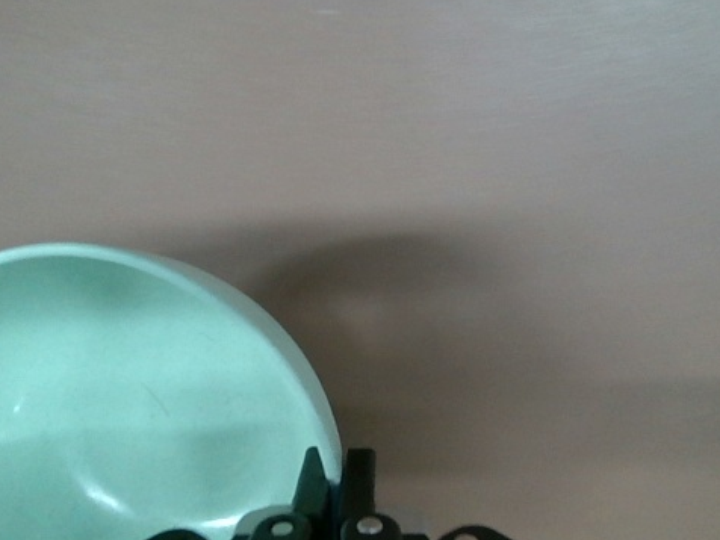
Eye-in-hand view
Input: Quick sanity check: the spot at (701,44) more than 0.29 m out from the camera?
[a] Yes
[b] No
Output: b
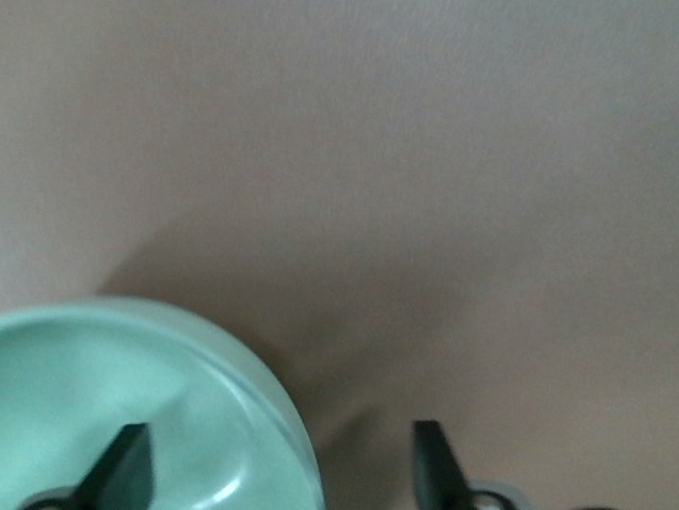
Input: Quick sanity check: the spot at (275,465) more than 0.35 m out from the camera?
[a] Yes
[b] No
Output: b
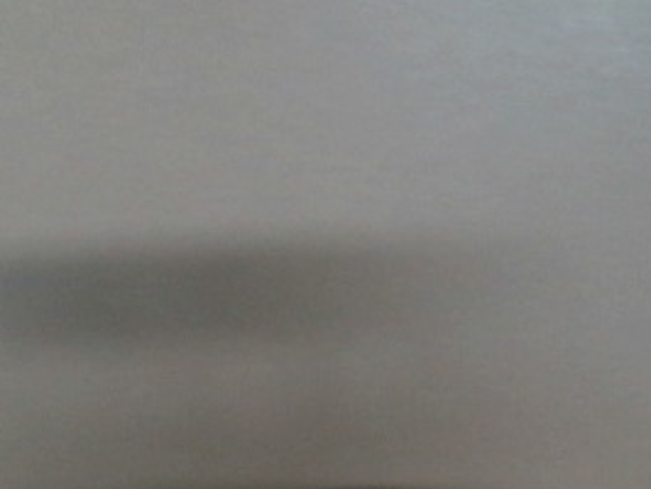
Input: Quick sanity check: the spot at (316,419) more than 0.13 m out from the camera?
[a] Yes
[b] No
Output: a
